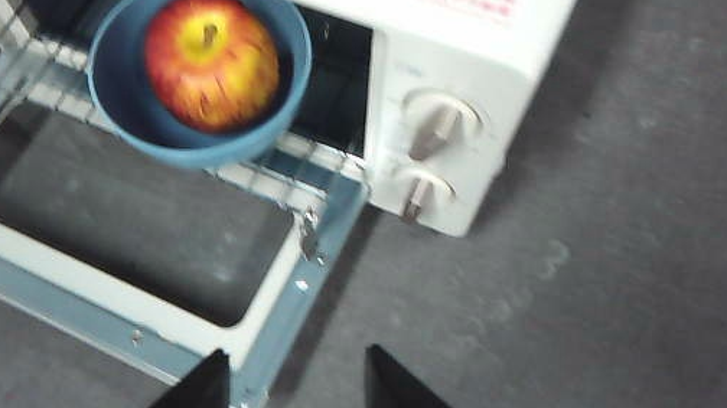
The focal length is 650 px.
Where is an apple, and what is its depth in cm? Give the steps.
Location: (211, 52)
Opposite edges: (160, 11), (262, 113)
Apparent size = √((262 - 160)² + (113 - 11)²) = 144 px
Physical size ≈ 7.5 cm
Distance from the camera = focal length · physical size / apparent size = 650 · 7.5 / 144 = 33.9 cm
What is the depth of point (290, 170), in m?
0.42
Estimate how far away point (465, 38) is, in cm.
25.6
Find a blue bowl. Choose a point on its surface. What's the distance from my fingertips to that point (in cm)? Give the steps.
Where the fingertips would meet: pixel (299, 368), depth ≈ 12.3 cm
Blue bowl: pixel (120, 88), depth ≈ 35.5 cm
Forward = object depth - fingertip depth = 35.5 - 12.3 = 23.2 cm
Right of the fingertips ≈ -9.6 cm
Down from the fingertips ≈ -9.8 cm
Distance = √(forward² + right² + down²) = √(23.2² + (-9.6)² + (-9.8)²) = 27.0 cm
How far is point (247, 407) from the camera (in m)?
0.35
